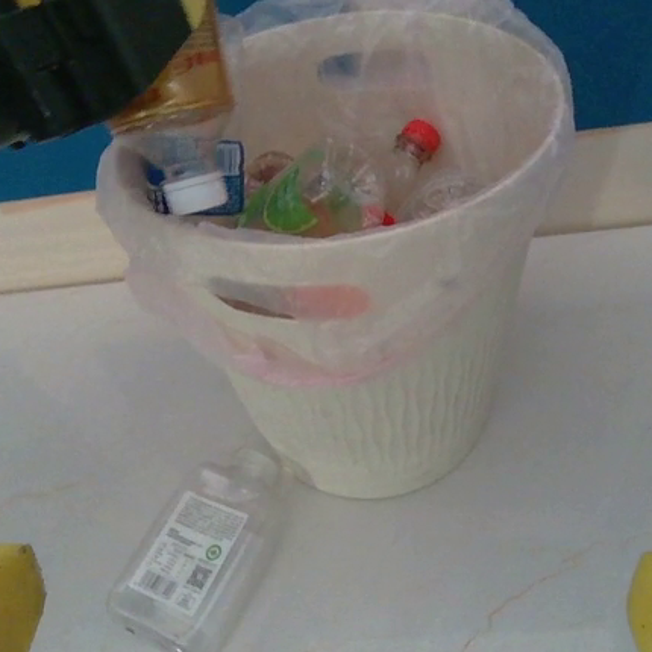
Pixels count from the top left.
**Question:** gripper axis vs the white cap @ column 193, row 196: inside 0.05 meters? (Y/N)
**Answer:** N.

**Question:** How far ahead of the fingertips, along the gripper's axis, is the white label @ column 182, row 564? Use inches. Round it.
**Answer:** 10

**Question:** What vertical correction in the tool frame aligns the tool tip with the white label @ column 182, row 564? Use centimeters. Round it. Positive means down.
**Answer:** 27

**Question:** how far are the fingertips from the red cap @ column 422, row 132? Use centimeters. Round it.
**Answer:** 42

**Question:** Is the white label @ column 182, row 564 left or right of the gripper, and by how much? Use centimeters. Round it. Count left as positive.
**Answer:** 11

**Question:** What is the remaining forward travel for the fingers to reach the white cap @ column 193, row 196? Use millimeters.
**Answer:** 259

